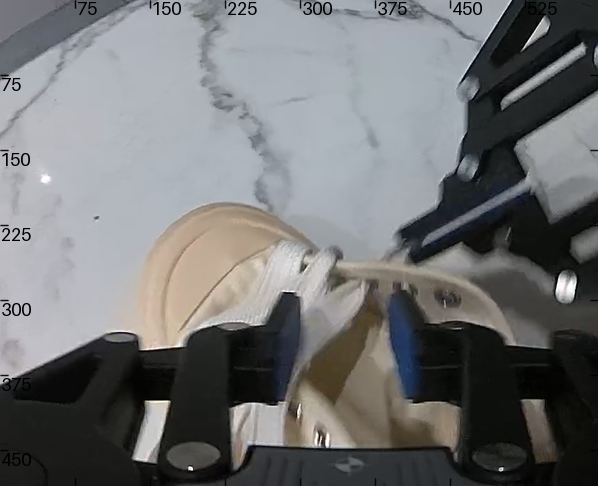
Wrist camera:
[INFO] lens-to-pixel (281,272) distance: 20.3 centimetres
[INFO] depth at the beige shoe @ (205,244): 23.4 centimetres
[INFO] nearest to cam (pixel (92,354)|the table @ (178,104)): Pixel (92,354)
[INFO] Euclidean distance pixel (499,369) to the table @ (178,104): 35.6 centimetres
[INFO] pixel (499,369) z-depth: 8.3 centimetres
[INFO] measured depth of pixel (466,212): 17.2 centimetres
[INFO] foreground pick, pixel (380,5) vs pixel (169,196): Pixel (169,196)
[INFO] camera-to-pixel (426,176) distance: 32.8 centimetres
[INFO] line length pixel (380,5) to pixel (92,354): 44.9 centimetres
